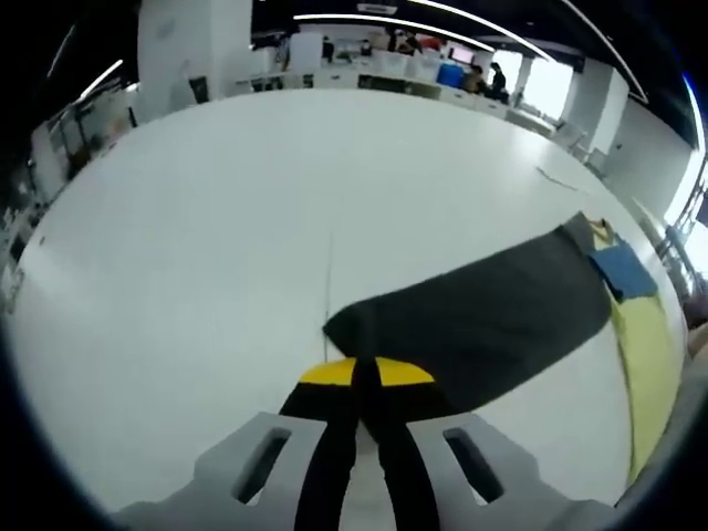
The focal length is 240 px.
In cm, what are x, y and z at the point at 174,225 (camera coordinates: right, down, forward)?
(-18.9, -3.5, 17.6)

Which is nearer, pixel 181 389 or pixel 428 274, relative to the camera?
pixel 181 389

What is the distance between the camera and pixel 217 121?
418 mm

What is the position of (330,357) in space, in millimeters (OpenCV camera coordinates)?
(-18, 54, 120)

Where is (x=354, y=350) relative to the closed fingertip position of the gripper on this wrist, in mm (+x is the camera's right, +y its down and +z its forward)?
(-3, 0, -1)

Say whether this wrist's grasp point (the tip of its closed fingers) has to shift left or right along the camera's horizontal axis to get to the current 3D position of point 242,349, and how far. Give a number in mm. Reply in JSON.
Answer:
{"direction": "left", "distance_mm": 67}

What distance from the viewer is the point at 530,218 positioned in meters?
0.241

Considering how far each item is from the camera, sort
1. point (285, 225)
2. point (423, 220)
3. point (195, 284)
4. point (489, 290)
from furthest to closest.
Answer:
point (423, 220), point (285, 225), point (489, 290), point (195, 284)

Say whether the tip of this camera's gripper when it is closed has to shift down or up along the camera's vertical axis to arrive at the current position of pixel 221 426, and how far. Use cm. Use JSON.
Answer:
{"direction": "down", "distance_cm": 3.8}

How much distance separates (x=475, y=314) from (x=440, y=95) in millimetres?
2326

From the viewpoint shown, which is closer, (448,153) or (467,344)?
(467,344)

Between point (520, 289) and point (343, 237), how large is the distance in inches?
6.01

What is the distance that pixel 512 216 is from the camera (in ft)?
0.773

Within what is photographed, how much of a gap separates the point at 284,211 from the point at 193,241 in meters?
0.089

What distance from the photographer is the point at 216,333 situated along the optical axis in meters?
0.119

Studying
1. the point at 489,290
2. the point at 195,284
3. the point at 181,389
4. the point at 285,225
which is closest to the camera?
the point at 181,389

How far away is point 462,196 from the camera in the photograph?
24.6 cm

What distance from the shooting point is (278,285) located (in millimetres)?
147

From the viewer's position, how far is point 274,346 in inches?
4.73

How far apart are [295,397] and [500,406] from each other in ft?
0.385

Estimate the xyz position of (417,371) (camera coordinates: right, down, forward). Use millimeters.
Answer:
(24, 49, 94)

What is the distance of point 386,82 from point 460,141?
2764 mm

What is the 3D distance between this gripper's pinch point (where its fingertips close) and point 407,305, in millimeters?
43

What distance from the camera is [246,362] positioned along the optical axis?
11.1 cm

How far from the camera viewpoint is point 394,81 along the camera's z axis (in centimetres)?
230.5

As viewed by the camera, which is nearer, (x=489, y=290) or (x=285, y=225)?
(x=489, y=290)

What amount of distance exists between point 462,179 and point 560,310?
20.0 centimetres
